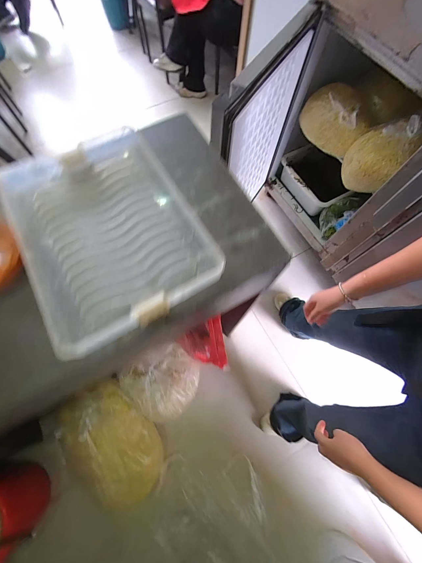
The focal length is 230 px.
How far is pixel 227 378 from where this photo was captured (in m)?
1.08

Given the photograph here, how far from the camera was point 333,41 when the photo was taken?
0.79 metres

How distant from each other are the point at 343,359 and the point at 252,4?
1.66 m

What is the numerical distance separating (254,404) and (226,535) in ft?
1.47

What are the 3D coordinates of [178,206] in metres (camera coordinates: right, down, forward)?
(-0.051, -0.114, 0.352)

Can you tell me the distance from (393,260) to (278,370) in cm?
81.6

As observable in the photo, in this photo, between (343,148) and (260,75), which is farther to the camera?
(343,148)

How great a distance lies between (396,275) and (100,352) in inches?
20.49

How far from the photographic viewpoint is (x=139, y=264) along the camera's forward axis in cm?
32.9

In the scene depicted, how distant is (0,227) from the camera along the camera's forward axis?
0.31m

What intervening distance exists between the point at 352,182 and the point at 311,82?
41.5cm

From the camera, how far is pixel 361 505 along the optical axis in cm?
91.6

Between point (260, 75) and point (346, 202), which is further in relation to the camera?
point (346, 202)

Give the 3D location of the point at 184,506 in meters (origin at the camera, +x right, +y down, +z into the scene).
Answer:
(-0.108, 0.866, 0.859)

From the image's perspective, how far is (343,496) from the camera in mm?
930

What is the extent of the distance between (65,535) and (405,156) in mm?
1933

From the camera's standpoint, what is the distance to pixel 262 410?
102.9 cm

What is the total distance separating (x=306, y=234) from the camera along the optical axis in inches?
47.67

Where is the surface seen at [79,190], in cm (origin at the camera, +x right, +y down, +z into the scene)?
(-21.6, -14.6, 37.1)

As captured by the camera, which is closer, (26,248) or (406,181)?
(26,248)

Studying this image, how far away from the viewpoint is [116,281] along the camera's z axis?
0.32 metres

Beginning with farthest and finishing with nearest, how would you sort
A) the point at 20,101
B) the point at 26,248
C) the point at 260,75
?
the point at 20,101
the point at 260,75
the point at 26,248

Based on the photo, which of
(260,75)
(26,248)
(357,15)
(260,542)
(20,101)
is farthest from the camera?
(20,101)
